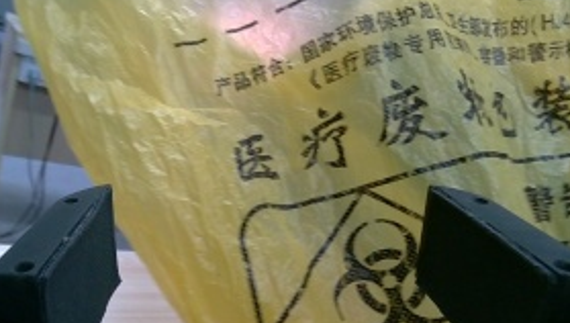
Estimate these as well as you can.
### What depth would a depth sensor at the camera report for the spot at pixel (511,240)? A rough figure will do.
3 inches

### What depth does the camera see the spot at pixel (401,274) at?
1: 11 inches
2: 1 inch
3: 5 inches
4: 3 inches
3

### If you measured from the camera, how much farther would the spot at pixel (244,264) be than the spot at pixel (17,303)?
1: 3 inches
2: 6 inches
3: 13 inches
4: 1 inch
1

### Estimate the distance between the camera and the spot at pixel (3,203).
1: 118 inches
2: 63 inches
2

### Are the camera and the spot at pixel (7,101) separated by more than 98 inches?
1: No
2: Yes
1

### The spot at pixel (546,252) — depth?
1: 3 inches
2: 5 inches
1

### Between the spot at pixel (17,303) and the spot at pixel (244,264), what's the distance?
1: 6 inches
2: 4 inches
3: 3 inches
3

